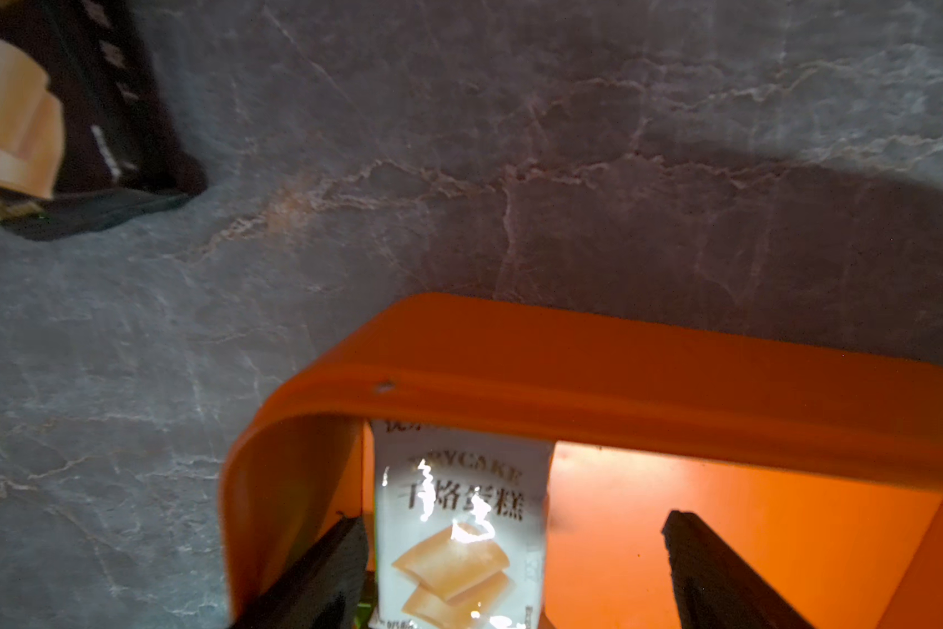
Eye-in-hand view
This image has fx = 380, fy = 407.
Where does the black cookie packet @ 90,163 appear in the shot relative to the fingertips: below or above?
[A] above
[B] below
[A] above
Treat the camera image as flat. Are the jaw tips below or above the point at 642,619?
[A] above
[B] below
[A] above
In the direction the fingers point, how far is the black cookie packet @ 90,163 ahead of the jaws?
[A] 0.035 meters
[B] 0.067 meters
[A] 0.035 meters
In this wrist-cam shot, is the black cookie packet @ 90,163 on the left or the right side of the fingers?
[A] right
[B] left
[B] left
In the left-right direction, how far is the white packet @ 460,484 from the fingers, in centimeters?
left 1.3 centimeters
